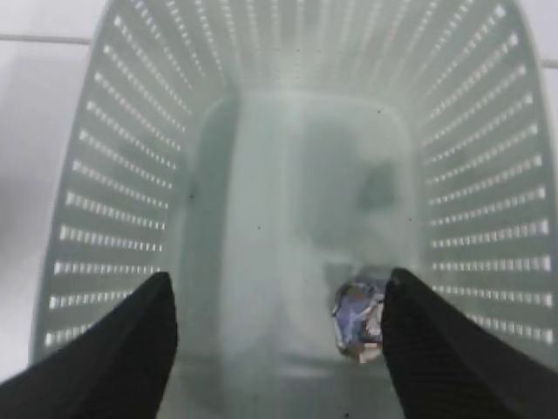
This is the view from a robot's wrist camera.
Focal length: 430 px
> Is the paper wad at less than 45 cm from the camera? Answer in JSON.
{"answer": true}
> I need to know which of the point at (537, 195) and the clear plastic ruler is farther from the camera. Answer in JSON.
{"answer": null}
